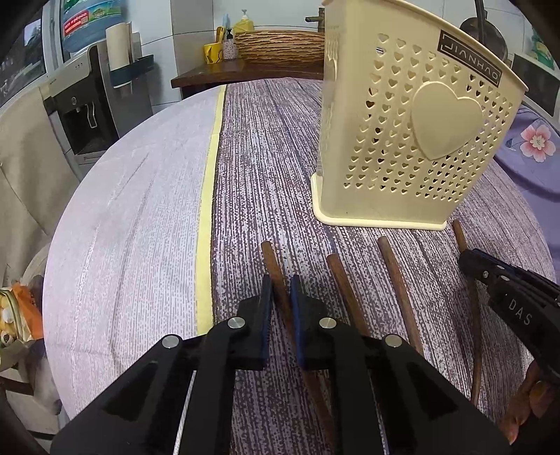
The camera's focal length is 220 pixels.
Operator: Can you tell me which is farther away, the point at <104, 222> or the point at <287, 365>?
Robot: The point at <104, 222>
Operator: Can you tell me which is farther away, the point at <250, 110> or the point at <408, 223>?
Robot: The point at <250, 110>
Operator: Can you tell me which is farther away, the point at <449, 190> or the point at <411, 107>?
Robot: The point at <449, 190>
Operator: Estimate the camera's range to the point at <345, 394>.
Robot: About 4.3 centimetres
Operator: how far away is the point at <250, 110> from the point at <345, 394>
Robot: About 34.4 centimetres
